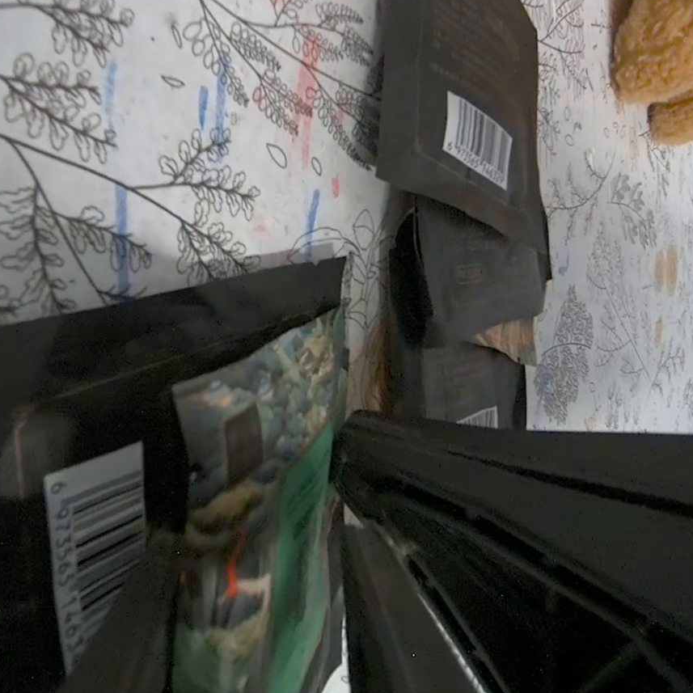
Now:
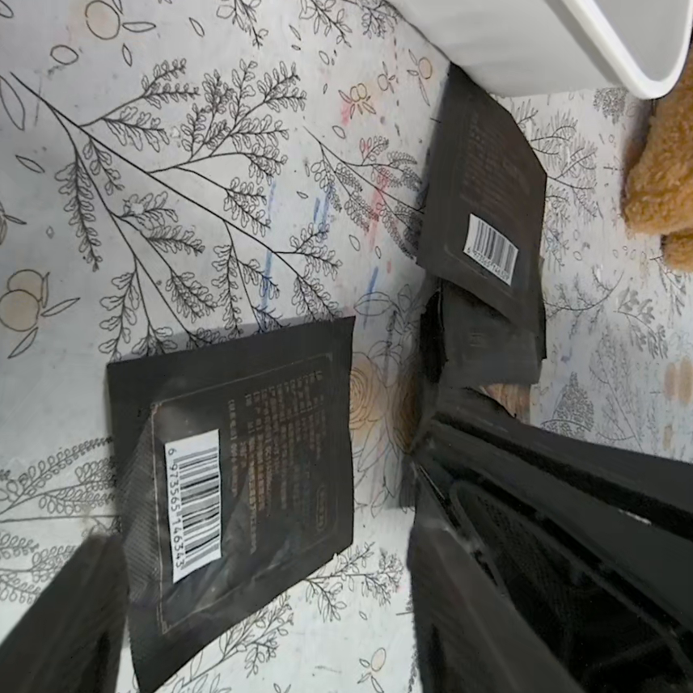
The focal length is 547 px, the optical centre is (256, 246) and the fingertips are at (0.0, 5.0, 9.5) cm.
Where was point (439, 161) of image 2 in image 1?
[395, 17]
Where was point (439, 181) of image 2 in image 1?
[398, 47]
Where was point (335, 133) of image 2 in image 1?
out of view
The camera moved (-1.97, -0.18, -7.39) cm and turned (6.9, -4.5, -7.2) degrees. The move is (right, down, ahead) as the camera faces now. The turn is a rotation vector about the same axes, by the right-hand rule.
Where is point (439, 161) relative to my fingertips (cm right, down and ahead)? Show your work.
Same point in image 1: (395, 17)
Lens distortion: small
Corrected for the turn = (395, 17) rotated by (-6.9, 4.5, 7.2) degrees = (458, 108)
Shift in y = 108 − 161 = -53 px
Pixels from centre = 108 − 246 = -138 px
Depth = (focal length × move down − pixels from centre × move ahead) ÷ shift = (547 × (-0.18) − (-138) × (-7.39)) ÷ (-53) = (-98.46 − 1019.82) ÷ (-53) = -1118.28 ÷ (-53) = 21.1 cm
Right of the camera ≈ 7.0 cm
Down from the camera ≈ -3.1 cm
Offset = (right, down, depth) − fingertips = (7.0, -3.1, 21.1) − (0.0, 5.0, 9.5) = (7.0, -8.1, 11.6) cm
Is that point where the fingertips would close? no
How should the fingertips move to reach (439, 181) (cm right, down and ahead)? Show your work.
Same point in image 1: (398, 47)
Lens distortion: small, but non-square pixels can throw off triangulation
Depth ≈ 21.5 cm
Right of the camera ≈ 7.2 cm
Down from the camera ≈ -2.4 cm
Offset = (right, down, depth) − fingertips = (7.2, -2.4, 21.5) − (0.0, 5.0, 9.5) = (7.2, -7.4, 12.0) cm
Is that point where the fingertips would close? no
